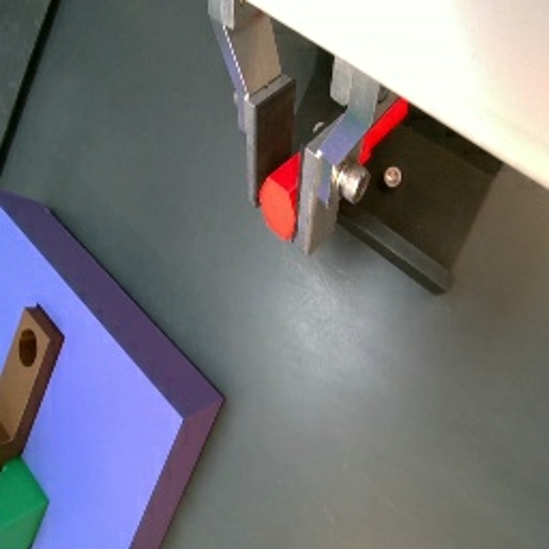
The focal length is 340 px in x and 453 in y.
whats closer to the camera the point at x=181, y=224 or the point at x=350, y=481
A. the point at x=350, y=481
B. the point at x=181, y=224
A
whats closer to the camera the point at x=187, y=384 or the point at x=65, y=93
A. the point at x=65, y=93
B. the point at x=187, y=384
B
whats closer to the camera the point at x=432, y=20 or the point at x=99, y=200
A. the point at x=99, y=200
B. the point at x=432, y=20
B
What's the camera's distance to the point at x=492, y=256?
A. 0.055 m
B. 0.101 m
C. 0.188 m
C
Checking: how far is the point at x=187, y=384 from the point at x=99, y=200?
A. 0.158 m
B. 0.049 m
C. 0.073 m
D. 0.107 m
A
